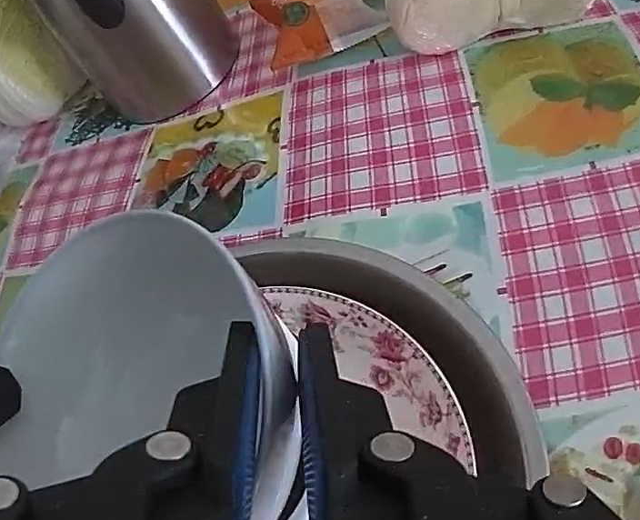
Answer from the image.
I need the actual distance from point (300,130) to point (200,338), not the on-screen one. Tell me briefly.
approx 23.6 cm
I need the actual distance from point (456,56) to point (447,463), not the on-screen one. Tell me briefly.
approx 33.1 cm
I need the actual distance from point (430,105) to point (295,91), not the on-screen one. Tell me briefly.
approx 10.5 cm
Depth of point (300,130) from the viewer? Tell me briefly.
Roughly 37.0 cm.
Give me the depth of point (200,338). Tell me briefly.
Estimated at 16.2 cm.
